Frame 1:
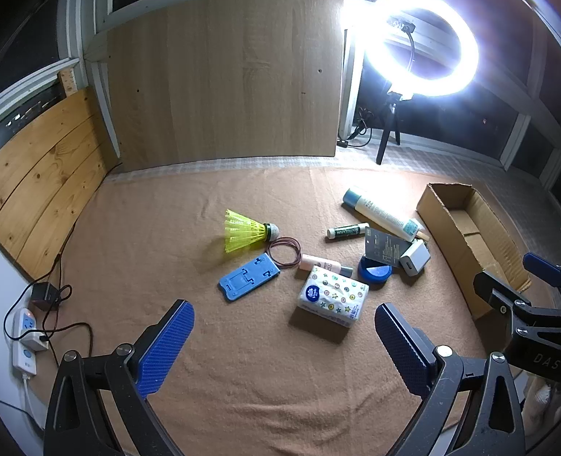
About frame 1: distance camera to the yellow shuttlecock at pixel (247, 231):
11.6 inches
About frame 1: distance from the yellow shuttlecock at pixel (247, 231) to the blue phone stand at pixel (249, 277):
2.3 inches
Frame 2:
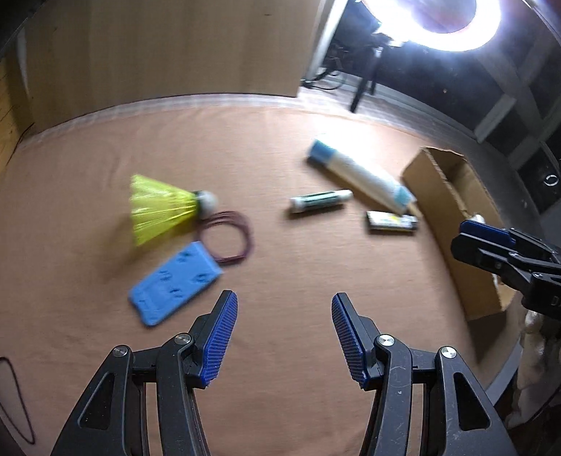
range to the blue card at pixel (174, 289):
6.2 inches
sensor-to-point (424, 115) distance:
20.4 inches
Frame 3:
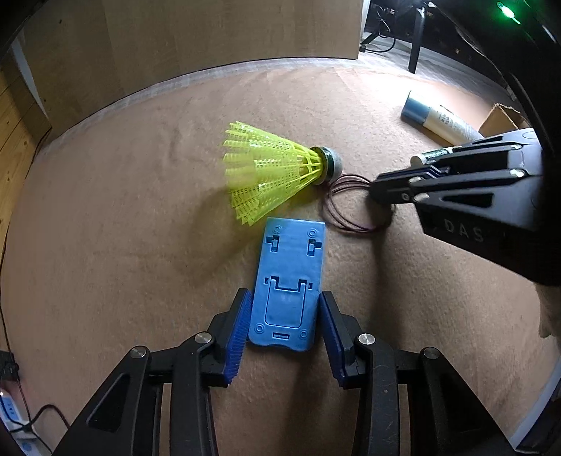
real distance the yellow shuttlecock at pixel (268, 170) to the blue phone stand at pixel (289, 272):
2.1 inches
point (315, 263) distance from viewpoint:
4.7 inches
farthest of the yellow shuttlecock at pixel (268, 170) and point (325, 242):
Point (325, 242)
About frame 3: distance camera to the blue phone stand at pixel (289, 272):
4.6 inches
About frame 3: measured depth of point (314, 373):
4.0 inches
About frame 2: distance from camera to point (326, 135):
10.3 inches
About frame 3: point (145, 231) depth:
5.4 inches
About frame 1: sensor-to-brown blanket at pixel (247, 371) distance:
8.2 inches
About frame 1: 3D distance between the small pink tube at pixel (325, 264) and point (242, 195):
8.0 inches
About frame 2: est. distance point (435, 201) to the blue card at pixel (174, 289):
12.4 inches
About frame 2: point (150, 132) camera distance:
9.4 inches
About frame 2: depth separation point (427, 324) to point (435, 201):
2.3 inches
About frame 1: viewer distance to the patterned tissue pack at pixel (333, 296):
9.5 inches
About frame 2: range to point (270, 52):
11.2 inches
